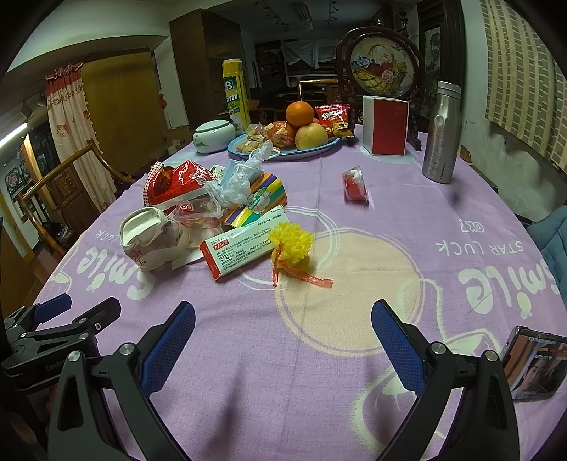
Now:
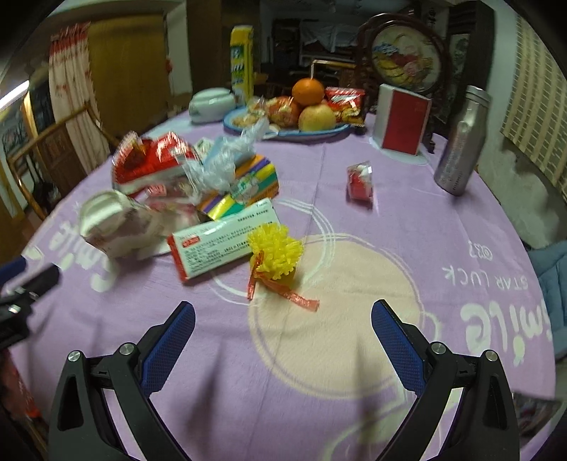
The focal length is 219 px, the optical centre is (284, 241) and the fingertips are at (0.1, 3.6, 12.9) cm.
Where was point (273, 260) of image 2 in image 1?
[291, 246]
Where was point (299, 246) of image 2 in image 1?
[310, 236]
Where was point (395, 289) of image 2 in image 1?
[394, 265]
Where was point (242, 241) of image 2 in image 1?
[263, 240]
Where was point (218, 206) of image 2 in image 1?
[238, 216]
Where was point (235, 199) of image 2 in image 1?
[252, 210]
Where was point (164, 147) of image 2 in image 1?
[185, 172]
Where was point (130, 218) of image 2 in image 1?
[165, 232]
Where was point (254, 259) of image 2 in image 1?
[275, 251]
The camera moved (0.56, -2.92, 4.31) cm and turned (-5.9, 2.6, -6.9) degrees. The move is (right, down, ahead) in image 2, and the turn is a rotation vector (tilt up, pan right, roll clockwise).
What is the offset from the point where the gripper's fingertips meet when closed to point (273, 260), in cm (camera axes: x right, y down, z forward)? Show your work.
Same point in image 1: (291, 246)
Lens distortion: small
With the camera's turn undone = (291, 246) rotated by (5.9, -2.6, 6.9) degrees = (282, 224)
Parallax in y = 224 - 260 = -36 px
Pixels from centre = 224 - 241 = -17 px
Depth = (focal length × move down - pixels from centre × move ahead) / parallax = (219 × (-2.92) - (-17) × 4.31) / (-36) = (-639.48 - (-73.27)) / (-36) = -566.21 / (-36) = 15.7 cm
Right of the camera = (x - centre x) × depth / focal length = (273 - 284) × 15.7 / 219 = -0.8 cm
Down from the camera = (y - centre y) × depth / focal length = (260 - 241) × 15.7 / 219 = 1.4 cm
From the fingertips = (right, down, depth) - fingertips = (-0.8, 1.4, 15.7) - (0.1, 3.6, 12.9) = (-0.9, -2.2, 2.8) cm
Would the fingertips close on that exact spot? no
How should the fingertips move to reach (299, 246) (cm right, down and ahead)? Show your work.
Same point in image 1: (310, 236)
Lens distortion: small
With the camera's turn undone = (310, 236) rotated by (5.9, -2.6, 6.9) degrees = (302, 216)
Parallax in y = 216 - 246 = -30 px
Pixels from centre = 216 - 241 = -25 px
Depth = (focal length × move down - pixels from centre × move ahead) / parallax = (219 × (-2.92) - (-25) × 4.31) / (-30) = (-639.48 - (-107.75)) / (-30) = -531.73 / (-30) = 17.7 cm
Right of the camera = (x - centre x) × depth / focal length = (299 - 284) × 17.7 / 219 = 1.2 cm
Down from the camera = (y - centre y) × depth / focal length = (246 - 241) × 17.7 / 219 = 0.4 cm
From the fingertips = (right, down, depth) - fingertips = (1.2, 0.4, 17.7) - (0.1, 3.6, 12.9) = (1.1, -3.2, 4.8) cm
Would the fingertips close on that exact spot? no
